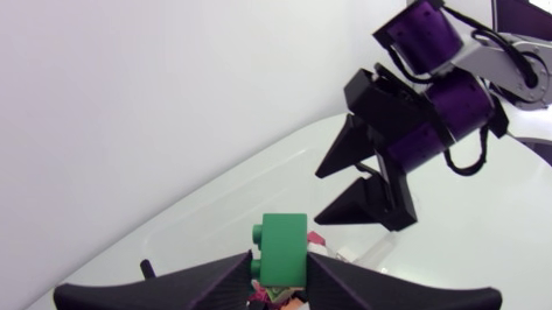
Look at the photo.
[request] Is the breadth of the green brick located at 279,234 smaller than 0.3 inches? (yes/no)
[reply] No.
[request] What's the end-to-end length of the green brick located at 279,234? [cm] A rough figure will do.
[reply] 3 centimeters.
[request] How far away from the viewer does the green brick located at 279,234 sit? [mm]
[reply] 102 millimeters.
